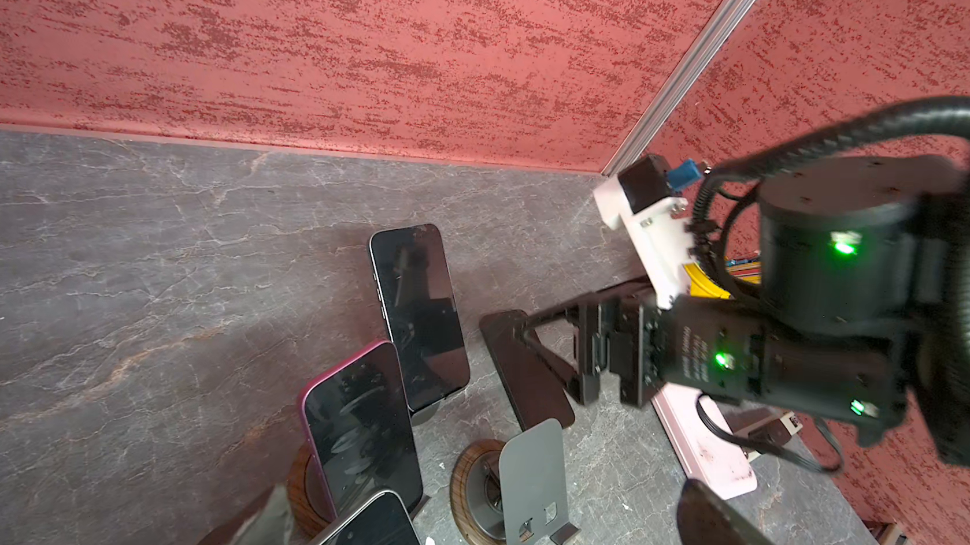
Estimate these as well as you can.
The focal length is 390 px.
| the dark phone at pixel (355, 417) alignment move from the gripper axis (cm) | 8.1 to the left, 9.9 down |
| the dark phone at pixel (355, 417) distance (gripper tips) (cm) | 18.2 |
